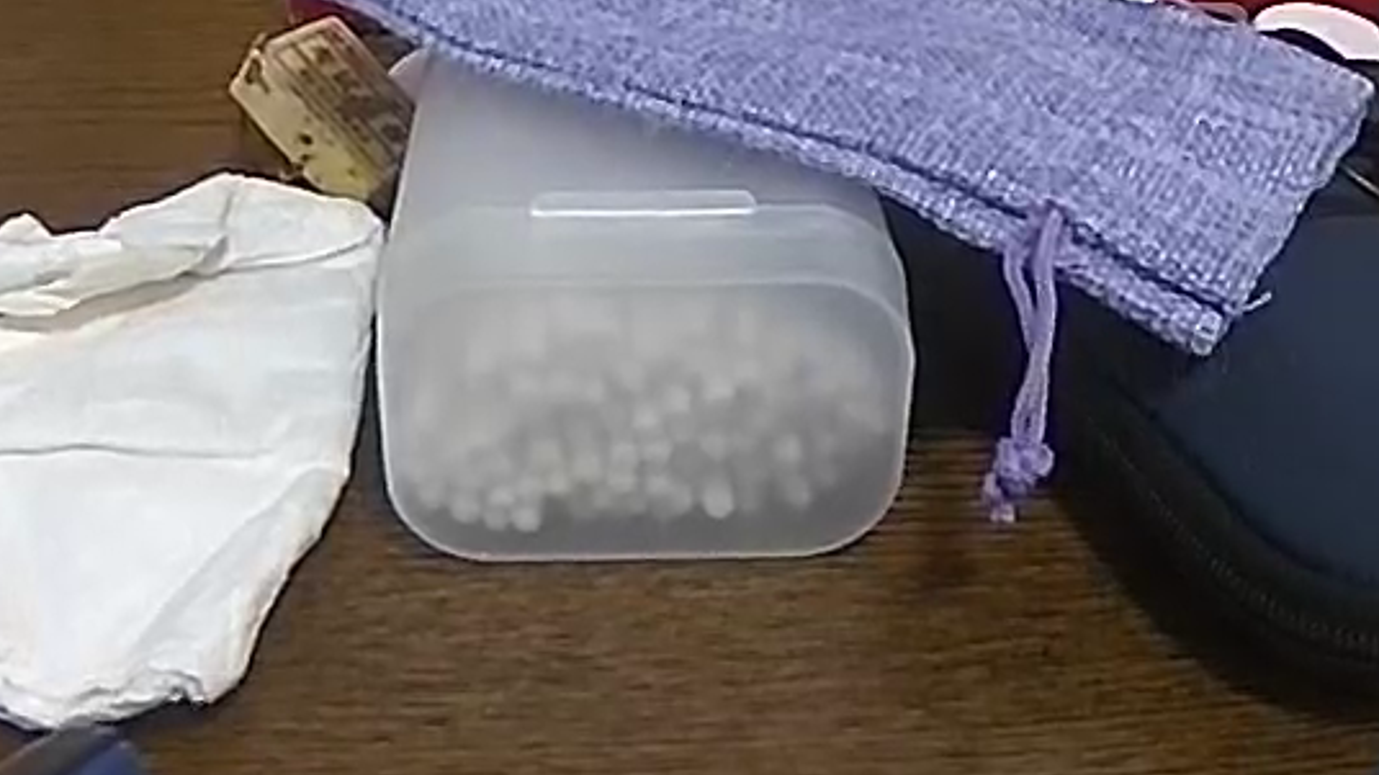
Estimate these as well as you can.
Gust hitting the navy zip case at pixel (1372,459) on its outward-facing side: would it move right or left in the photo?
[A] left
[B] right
[A] left
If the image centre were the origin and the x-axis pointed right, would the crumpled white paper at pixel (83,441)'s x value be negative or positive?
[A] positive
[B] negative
[B] negative
